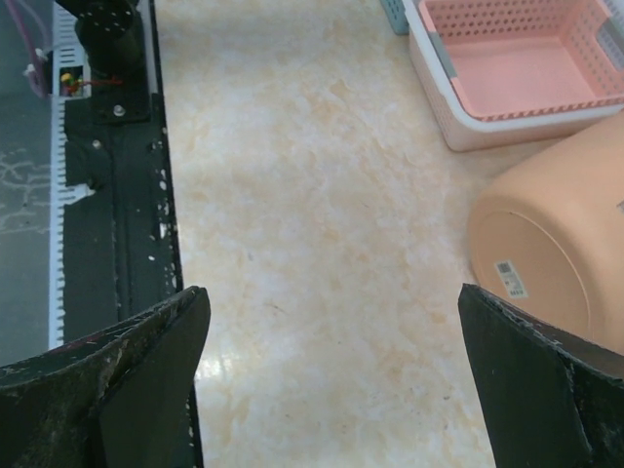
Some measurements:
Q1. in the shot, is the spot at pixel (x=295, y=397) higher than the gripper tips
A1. No

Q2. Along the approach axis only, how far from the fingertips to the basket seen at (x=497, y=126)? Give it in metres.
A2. 0.331m

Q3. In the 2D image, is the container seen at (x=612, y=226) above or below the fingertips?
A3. Above

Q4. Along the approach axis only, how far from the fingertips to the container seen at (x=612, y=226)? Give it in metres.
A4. 0.134m

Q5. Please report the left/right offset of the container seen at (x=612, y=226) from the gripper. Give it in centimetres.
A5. Right: 21.2cm

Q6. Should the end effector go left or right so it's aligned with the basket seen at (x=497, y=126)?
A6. Right

